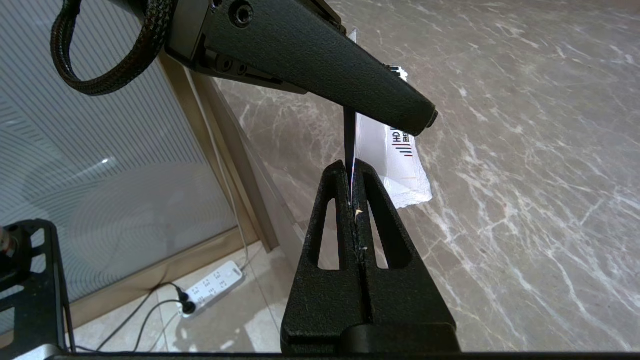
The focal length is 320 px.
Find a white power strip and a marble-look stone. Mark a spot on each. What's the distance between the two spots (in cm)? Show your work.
White power strip: pixel (223, 280), depth ~ 107.5 cm
Marble-look stone: pixel (523, 66), depth ~ 33.7 cm
Offset in the image plane ~ 70.7 cm
Depth offset = 107.5 - 33.7 = 73.8 cm
Distance = sqrt(offset in the image plane**2 + depth offset**2) = sqrt(70.7**2 + 73.8**2) = 102.2 cm
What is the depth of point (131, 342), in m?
0.98
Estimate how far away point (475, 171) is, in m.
0.25
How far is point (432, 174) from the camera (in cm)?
25.2
